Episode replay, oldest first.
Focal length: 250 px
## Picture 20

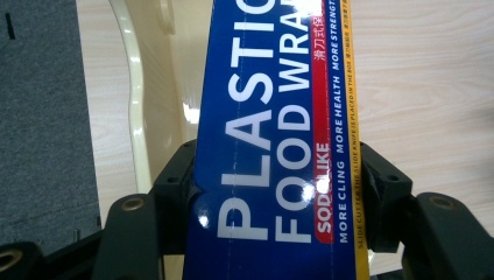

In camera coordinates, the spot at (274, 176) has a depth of 0.08 metres.
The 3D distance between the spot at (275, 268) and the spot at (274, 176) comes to 0.03 metres.
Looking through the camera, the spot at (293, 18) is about 0.10 metres away.
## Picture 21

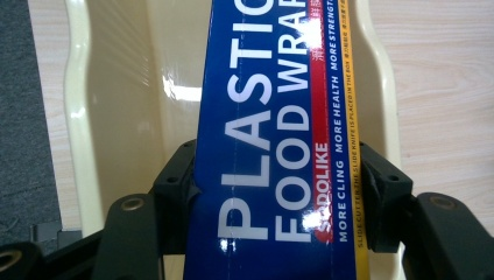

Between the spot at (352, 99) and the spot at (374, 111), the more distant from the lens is the spot at (374, 111).
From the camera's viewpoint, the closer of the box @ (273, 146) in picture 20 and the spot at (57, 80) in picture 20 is the box @ (273, 146) in picture 20.
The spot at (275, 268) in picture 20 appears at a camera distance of 0.07 metres.
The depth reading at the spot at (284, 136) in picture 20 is 0.08 metres.
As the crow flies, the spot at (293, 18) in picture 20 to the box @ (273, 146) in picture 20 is 0.05 metres.
